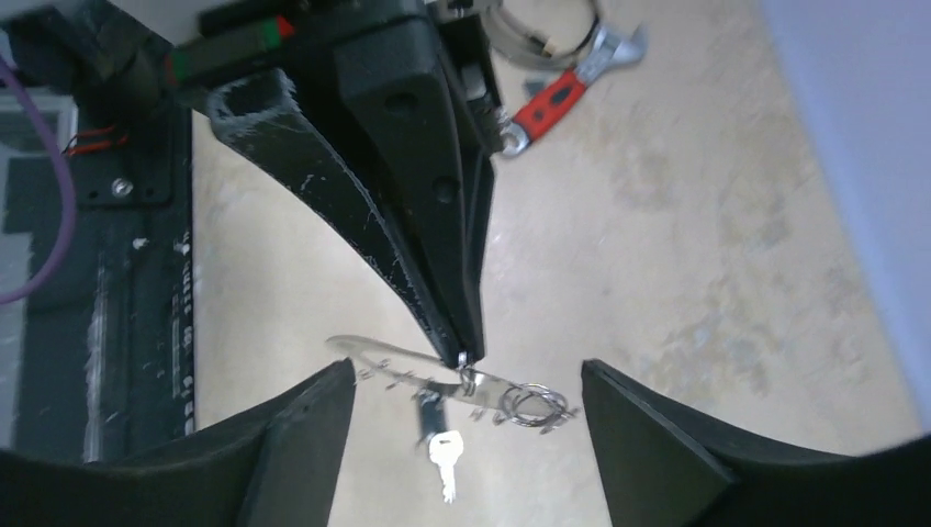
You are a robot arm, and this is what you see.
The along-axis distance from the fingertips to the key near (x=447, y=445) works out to 8.4 centimeters.
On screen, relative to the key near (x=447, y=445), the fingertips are higher.
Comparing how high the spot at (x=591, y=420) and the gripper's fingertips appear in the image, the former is lower.
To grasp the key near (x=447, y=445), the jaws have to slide left.
